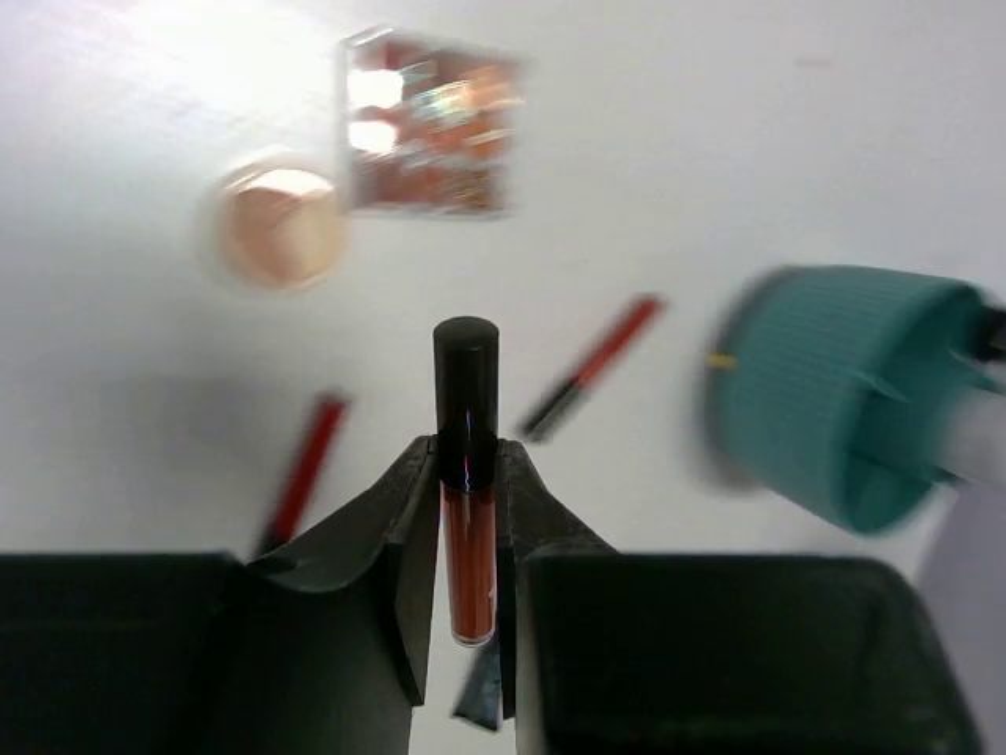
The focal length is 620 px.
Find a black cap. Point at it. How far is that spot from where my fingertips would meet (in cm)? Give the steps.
Where the fingertips would meet: at (468, 453), depth ≈ 14.9 cm
Black cap: at (466, 342), depth ≈ 12.3 cm
Ahead = object depth - fingertip depth = 12.3 - 14.9 = -2.6 cm
Right of the fingertips ≈ 0.0 cm
Down from the fingertips ≈ -2.5 cm
Straight-line distance = sqrt(ahead^2 + right^2 + down^2) = sqrt((-2.6)^2 + 0.0^2 + (-2.5)^2) = 3.6 cm
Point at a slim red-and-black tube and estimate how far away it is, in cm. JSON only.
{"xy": [560, 400], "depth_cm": 34.5}
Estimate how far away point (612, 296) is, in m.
0.34
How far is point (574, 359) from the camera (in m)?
0.34
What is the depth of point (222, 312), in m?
0.25
